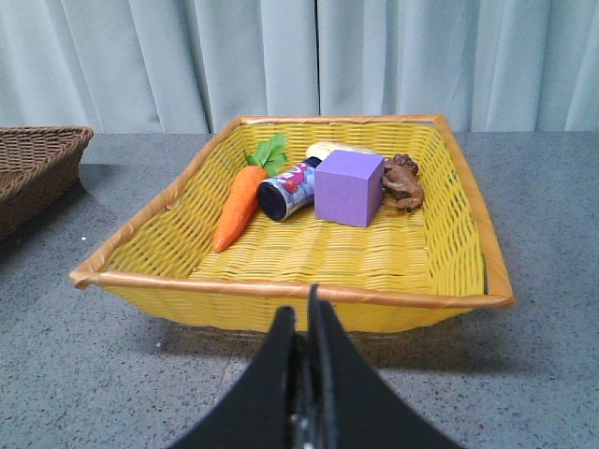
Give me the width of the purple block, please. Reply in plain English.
The real width of the purple block is roughly 8 centimeters.
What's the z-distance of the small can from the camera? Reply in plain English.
Looking through the camera, the small can is about 49 centimeters away.
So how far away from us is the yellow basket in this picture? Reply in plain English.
The yellow basket appears at a camera distance of 41 centimeters.
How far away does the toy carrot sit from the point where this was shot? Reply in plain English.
Measured from the camera, the toy carrot is 50 centimeters away.
